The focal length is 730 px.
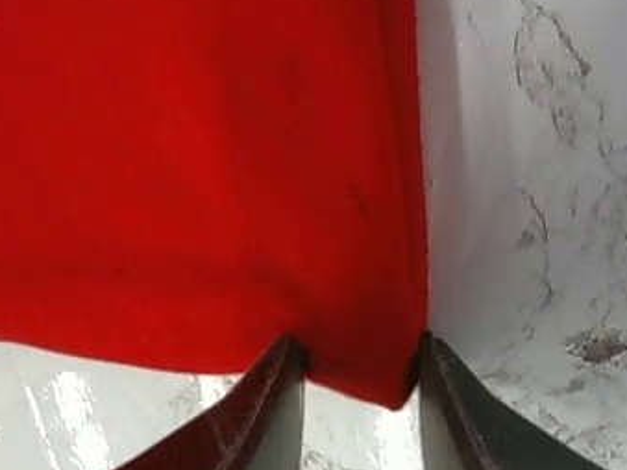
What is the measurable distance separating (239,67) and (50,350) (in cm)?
10.5

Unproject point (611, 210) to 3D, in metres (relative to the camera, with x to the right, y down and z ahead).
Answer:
(0.051, -0.004, 0.120)

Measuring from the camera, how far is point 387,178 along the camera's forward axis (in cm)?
12.9

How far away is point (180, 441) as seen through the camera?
94 mm

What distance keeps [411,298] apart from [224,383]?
0.061 meters

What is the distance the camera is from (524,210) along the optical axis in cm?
12.7

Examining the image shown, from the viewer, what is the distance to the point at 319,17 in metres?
0.121

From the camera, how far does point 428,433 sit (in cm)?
13.4

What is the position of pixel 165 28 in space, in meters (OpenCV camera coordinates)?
(-0.027, -0.037, 0.134)

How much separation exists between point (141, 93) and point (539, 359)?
9.4cm

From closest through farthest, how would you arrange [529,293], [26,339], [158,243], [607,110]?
[607,110] < [529,293] < [158,243] < [26,339]

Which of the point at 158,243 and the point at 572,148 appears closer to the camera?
the point at 572,148

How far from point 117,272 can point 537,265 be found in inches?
3.73

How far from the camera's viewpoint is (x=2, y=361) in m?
0.216

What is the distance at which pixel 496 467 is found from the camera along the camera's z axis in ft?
0.265

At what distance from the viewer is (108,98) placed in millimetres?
147

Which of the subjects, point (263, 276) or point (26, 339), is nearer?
point (263, 276)

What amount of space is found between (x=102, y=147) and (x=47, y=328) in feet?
0.204

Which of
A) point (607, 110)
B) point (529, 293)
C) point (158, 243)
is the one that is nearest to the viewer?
point (607, 110)

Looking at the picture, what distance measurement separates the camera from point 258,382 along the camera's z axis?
0.387ft

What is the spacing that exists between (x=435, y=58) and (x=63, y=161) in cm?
8.5

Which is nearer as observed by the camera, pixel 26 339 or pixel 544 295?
pixel 544 295

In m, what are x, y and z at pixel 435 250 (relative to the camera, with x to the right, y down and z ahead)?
(0.024, 0.003, 0.138)
